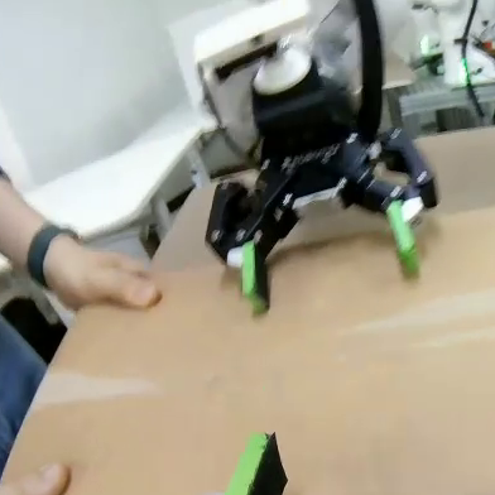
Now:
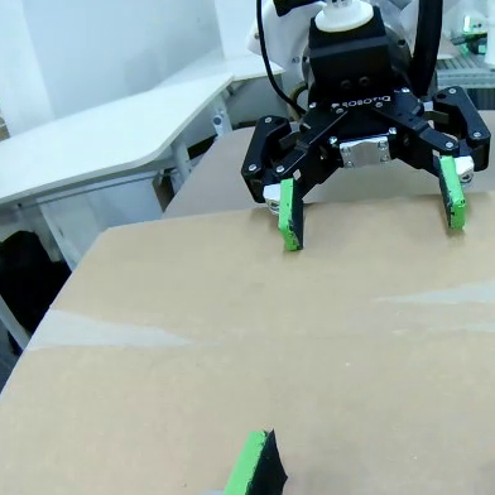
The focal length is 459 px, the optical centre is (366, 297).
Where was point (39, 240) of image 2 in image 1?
[35, 305]
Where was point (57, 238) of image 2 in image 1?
[52, 301]
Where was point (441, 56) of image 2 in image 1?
[401, 83]
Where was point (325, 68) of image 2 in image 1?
[270, 127]
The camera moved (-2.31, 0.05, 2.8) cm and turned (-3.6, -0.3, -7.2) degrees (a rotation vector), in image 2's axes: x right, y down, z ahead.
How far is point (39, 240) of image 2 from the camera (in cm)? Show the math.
In image 1: (35, 305)
Lens distortion: too large to triangulate
Depth by eye: about 154.8 cm
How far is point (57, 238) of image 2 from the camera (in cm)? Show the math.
In image 1: (52, 301)
Lens distortion: too large to triangulate
Depth by eye: about 155.4 cm
